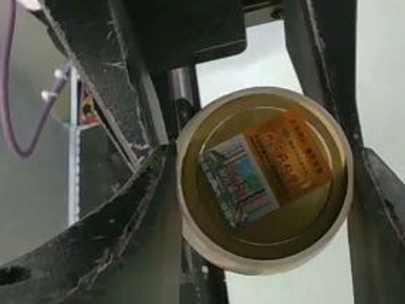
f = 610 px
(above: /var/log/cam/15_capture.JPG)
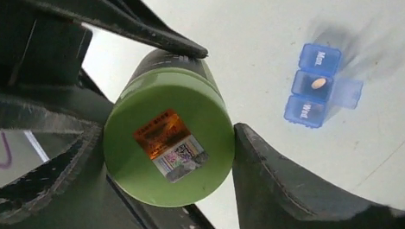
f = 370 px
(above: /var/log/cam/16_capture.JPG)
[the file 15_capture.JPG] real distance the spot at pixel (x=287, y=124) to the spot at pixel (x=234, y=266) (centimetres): 3.3
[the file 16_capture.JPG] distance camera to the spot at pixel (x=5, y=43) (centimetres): 18.1
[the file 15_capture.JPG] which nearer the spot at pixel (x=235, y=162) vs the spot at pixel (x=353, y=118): spot at pixel (x=235, y=162)
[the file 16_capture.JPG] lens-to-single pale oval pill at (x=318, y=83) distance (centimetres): 39.8
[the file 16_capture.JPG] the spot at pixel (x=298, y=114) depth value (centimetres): 40.0
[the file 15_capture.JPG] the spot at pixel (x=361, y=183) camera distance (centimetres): 11.7
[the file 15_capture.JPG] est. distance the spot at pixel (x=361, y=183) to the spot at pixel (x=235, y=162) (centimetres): 3.0
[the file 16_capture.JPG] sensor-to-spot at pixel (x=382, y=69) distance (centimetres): 39.6
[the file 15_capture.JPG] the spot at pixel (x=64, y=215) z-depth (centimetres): 60.1
